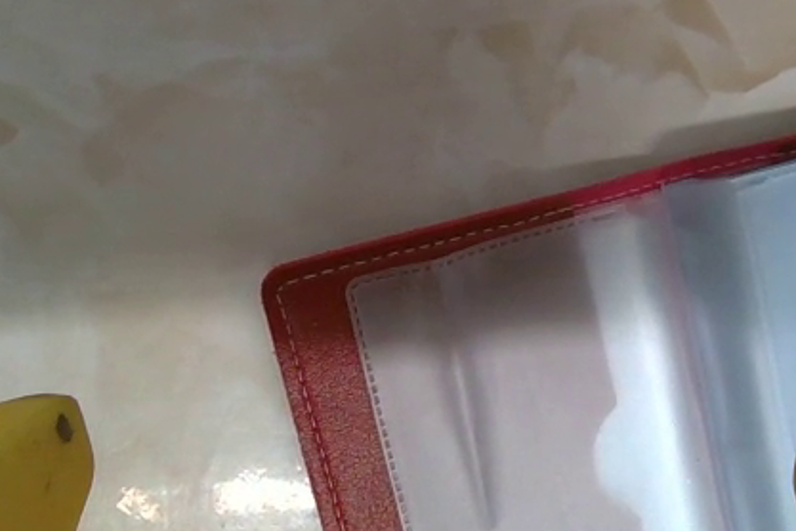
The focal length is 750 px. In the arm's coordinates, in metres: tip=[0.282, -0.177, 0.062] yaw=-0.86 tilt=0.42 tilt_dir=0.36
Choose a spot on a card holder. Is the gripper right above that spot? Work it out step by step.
Card holder: at (317, 369)
Where the gripper would land: (404, 331)
Gap right in the picture ~ -0.017 m
Gap up in the picture ~ -0.007 m
Picture right, in the arm's axes = (cos(yaw), sin(yaw)) = (cos(-0.86), sin(-0.86)) = (0.652, -0.758)
Picture up, in the arm's axes = (-sin(yaw), cos(yaw)) = (0.758, 0.652)
Move = gap right * picture right + gap up * picture up = -0.017 * (0.652, -0.758) + (-0.007) * (0.758, 0.652) = (-0.016, 0.008) m
Target = tip + move = (0.282, -0.177) + (-0.016, 0.008) = (0.266, -0.169) m
Distance to move = sqrt((-0.016)**2 + 0.008**2) = 0.018 m
Lined up (within 0.02 m)? 0.018 < 0.02, so yes
